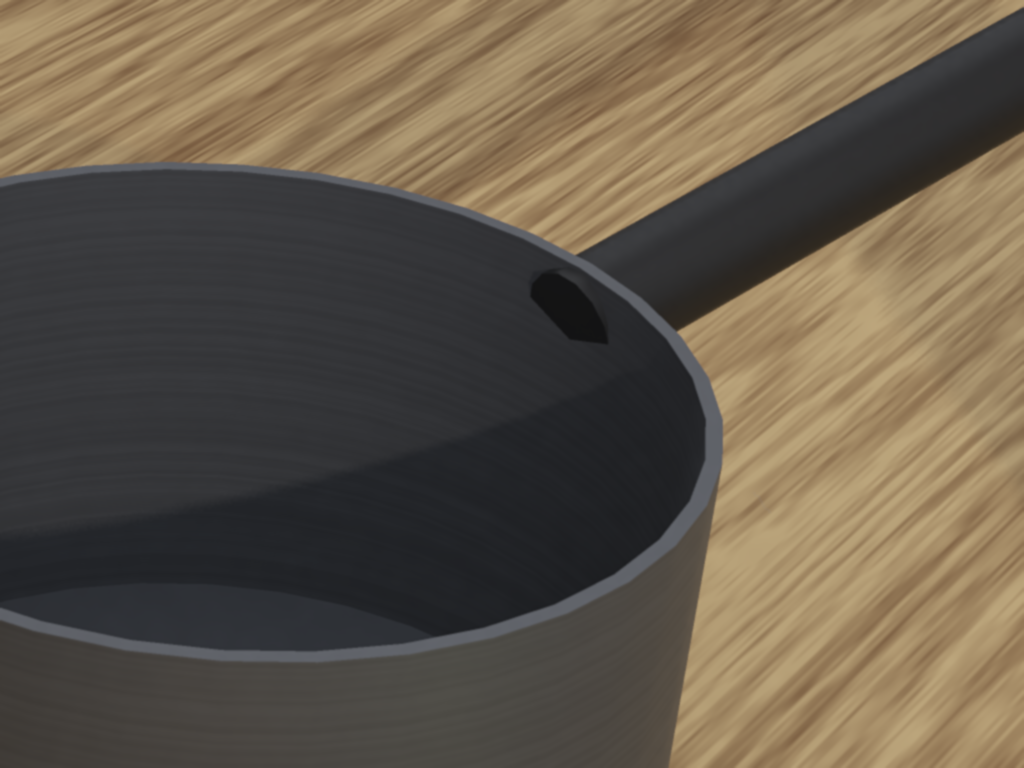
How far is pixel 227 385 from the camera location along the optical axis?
0.800 meters

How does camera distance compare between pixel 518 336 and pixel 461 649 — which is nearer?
pixel 461 649

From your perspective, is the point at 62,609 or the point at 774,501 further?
the point at 774,501

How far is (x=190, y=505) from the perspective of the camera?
812 mm

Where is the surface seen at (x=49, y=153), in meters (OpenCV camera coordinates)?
(-0.111, -0.055, 0.987)

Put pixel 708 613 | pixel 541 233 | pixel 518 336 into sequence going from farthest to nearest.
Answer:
pixel 541 233
pixel 708 613
pixel 518 336

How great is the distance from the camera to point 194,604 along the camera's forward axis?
32.07 inches

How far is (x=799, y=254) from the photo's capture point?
2.579 ft

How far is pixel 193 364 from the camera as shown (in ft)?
2.616

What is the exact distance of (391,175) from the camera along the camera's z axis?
99.6 centimetres

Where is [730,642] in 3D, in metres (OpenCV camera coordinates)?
(0.044, 0.052, 0.830)

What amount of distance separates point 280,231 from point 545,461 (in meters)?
0.067

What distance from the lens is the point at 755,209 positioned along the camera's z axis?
2.548 ft

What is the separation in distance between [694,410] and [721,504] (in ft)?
0.506

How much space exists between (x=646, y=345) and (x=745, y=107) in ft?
1.024

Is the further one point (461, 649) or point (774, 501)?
point (774, 501)

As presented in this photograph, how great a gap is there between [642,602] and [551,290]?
105 mm

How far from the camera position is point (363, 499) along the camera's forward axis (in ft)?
2.650

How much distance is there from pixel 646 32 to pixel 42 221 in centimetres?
34.0

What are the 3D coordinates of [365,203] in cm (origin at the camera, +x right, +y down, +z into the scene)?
(-2.8, -3.4, 77.9)

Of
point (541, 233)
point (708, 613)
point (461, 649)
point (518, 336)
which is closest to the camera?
point (461, 649)

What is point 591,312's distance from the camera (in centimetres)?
75.6

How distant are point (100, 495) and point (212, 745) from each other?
6.74 inches
